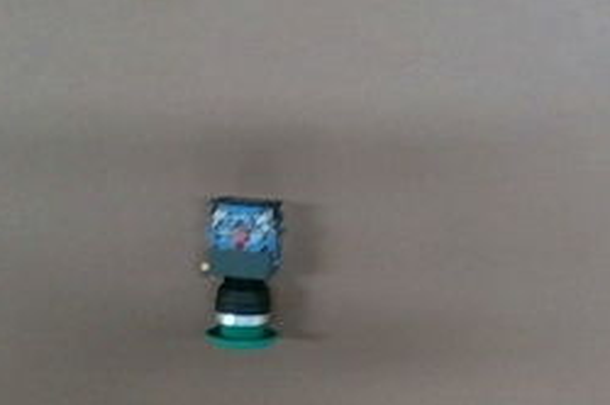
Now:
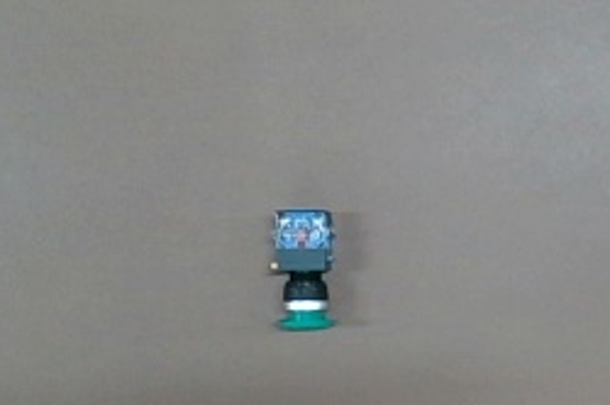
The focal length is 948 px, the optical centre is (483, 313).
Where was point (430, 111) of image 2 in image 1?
[413, 89]
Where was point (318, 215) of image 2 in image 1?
[262, 210]
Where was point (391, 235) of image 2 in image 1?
[353, 239]
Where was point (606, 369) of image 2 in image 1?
out of view
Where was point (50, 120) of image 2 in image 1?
out of view
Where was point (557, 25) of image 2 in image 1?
out of view
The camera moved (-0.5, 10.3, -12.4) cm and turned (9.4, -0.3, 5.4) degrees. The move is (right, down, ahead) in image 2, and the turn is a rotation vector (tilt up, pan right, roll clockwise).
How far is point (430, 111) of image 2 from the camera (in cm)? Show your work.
In image 1: (413, 89)
Lens distortion: small
Corrected for the turn = (413, 89) rotated by (-9.4, 0.3, -5.4) degrees = (407, 255)
Shift in y = 255 - 111 = 144 px
Pixels from centre = 255 - 313 = -58 px
Depth = (focal length * move down - pixels from centre * move ahead) / shift = (948 * 10.3 - (-58) * (-12.4)) / 144 = (9764.4 - 719.2) / 144 = 9045.2 / 144 = 62.8 cm
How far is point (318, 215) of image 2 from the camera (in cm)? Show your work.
In image 1: (262, 210)
Lens distortion: small
Corrected for the turn = (262, 210) rotated by (-9.4, 0.3, -5.4) degrees = (266, 387)
Shift in y = 387 - 215 = 172 px
Pixels from centre = 387 - 313 = 74 px
Depth = (focal length * move down - pixels from centre * move ahead) / shift = (948 * 10.3 - 74 * (-12.4)) / 172 = (9764.4 - (-917.6)) / 172 = 10682 / 172 = 62.1 cm
